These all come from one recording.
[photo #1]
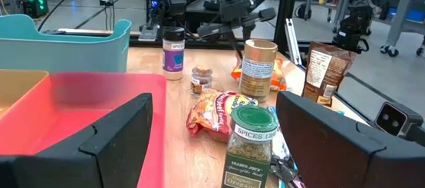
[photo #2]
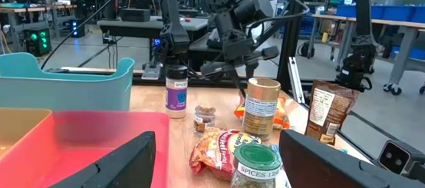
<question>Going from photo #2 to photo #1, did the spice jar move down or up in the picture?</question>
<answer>Up</answer>
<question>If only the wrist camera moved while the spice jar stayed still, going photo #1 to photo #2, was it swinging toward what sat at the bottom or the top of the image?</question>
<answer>The top</answer>
